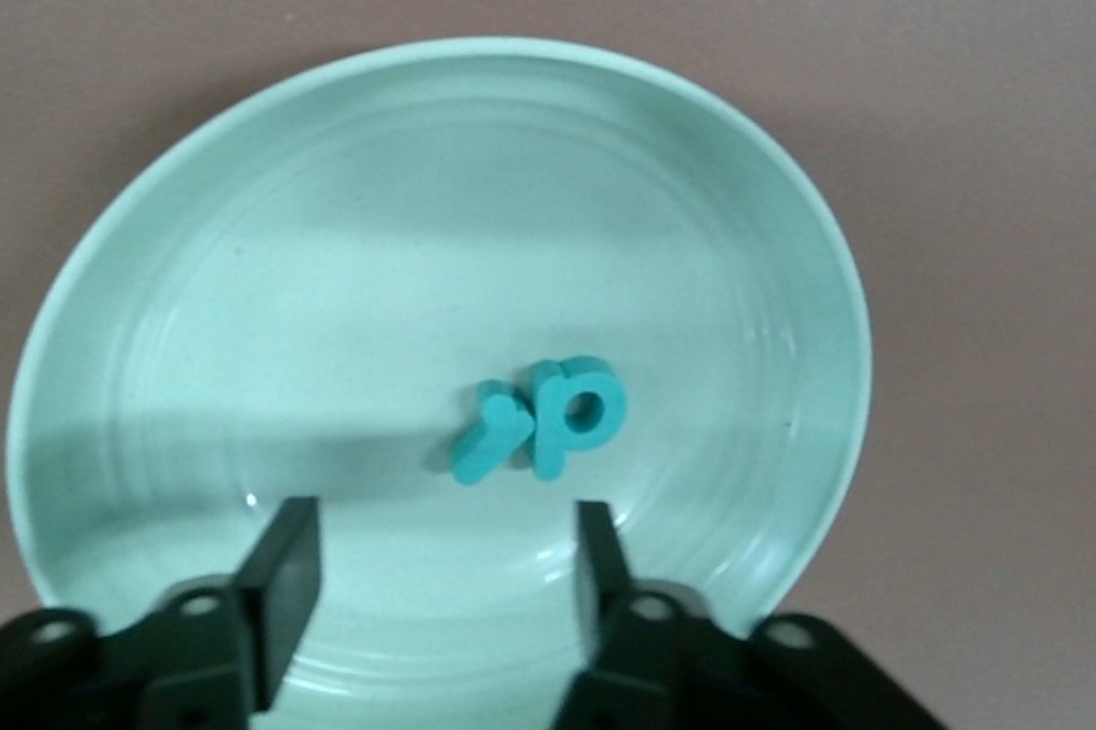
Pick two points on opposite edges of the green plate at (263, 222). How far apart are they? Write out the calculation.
Actual span ≈ 19.2 cm
Edge pixels: (14, 384), (871, 384)
Apparent span = 871 − 14 = 857 px
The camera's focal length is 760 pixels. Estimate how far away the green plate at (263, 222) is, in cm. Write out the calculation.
Depth = focal length × actual span ÷ apparent span = 760 × 19.2 ÷ 857 = 17.0 cm
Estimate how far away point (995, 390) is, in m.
0.235
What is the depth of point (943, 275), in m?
0.215
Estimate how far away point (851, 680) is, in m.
0.097
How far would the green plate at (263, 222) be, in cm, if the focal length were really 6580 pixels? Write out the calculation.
Depth = focal length × actual span ÷ apparent span = 6580 × 19.2 ÷ 857 = 147.4 cm
